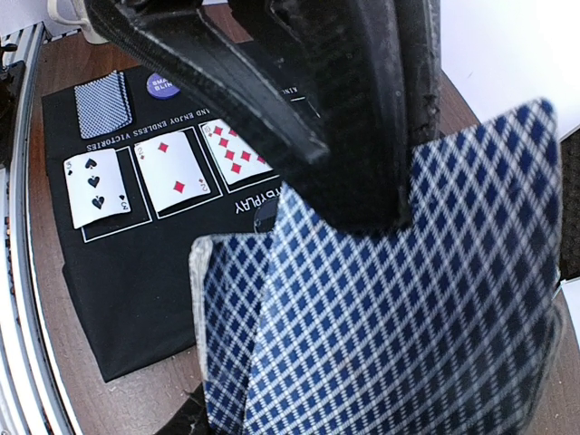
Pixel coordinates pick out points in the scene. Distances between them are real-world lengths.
What is the distance between the spot at pixel (154, 252) and the spot at pixel (244, 17), measured point to point?
approximately 0.243 m
I need the actual distance from the spot at pixel (246, 270) to the spot at pixel (279, 373), not the on-screen one.
approximately 0.024 m
Check: the spot at pixel (246, 270) nearer than 0.04 m to camera?
nope
Estimate depth: the spot at pixel (206, 161).
approximately 0.317 m
Range to the spot at pixel (244, 17)?
approximately 0.070 m
Which is nearer in depth, the spot at pixel (57, 383) or the spot at pixel (279, 373)?
the spot at pixel (279, 373)
